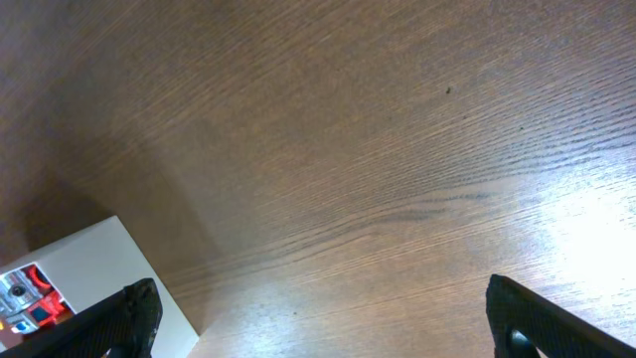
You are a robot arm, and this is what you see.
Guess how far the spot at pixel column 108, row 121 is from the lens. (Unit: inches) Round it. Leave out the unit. 13
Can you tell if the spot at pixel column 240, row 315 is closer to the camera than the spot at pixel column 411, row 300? No
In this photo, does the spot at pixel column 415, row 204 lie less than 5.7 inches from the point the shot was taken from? No
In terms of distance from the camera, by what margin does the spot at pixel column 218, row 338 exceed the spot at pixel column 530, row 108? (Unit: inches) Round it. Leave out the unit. 7
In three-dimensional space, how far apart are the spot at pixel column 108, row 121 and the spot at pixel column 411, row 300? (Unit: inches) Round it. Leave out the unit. 14
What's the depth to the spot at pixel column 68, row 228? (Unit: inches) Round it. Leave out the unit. 16
